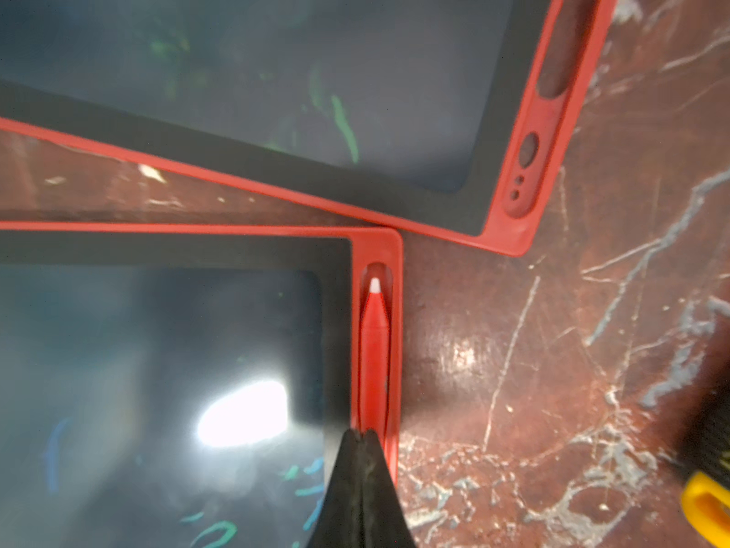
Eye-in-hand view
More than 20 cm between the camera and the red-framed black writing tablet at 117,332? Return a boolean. false
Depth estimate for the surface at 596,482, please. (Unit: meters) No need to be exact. Roughly 0.11 m.
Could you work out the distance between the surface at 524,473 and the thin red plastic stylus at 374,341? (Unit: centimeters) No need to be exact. approx 7 cm
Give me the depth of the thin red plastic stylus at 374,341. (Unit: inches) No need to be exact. Its depth is about 4 in.
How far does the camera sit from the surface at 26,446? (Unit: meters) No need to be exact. Roughly 0.10 m.
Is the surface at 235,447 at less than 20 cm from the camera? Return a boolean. true
